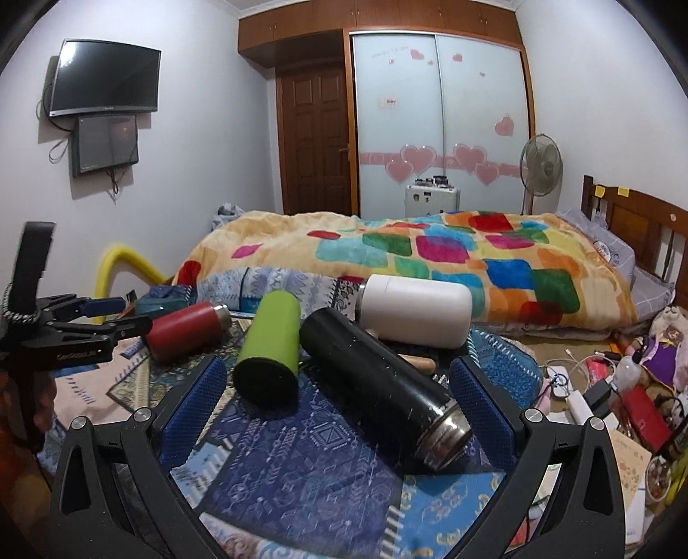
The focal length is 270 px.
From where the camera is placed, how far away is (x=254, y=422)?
8.88 inches

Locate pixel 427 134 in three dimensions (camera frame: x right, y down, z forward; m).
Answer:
(0.708, -1.175, 1.745)

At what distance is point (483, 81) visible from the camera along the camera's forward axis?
1.396 meters

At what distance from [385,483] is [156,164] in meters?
1.759

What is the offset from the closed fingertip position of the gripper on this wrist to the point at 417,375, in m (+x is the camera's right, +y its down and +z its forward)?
(0.064, 0.036, 0.070)

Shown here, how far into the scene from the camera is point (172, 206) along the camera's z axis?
140.1 cm

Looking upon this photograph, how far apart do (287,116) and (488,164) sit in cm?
208.3

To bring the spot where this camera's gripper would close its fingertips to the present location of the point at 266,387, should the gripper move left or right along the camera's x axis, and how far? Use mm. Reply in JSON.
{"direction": "left", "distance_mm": 67}

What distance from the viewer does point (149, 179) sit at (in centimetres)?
117.8

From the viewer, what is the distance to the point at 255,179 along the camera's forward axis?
2.416 meters

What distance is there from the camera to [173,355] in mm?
300

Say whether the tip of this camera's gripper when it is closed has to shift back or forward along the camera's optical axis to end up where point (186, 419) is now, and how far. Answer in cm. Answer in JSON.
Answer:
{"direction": "back", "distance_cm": 5.7}

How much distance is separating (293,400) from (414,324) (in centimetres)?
15.7

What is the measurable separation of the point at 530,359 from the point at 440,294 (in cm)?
27.1

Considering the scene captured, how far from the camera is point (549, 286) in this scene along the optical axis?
0.552 metres

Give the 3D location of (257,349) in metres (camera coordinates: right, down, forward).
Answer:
(-0.073, 0.060, 0.236)

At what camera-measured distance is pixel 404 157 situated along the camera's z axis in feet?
6.150

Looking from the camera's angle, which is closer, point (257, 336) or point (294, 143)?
point (257, 336)

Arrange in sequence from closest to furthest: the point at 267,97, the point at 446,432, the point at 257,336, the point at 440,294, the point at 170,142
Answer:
the point at 446,432 → the point at 257,336 → the point at 440,294 → the point at 170,142 → the point at 267,97

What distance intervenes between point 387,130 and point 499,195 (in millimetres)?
1046

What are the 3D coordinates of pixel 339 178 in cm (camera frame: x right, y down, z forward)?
(3.8, -111.3, 261.2)

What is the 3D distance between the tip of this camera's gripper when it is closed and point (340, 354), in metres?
0.115

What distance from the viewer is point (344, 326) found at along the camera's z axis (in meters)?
0.272

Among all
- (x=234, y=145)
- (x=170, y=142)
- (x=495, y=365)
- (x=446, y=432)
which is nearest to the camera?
(x=446, y=432)

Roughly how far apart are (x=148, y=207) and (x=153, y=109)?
0.588 meters

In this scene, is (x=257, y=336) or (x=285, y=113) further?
(x=285, y=113)

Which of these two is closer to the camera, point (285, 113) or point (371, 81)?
point (371, 81)
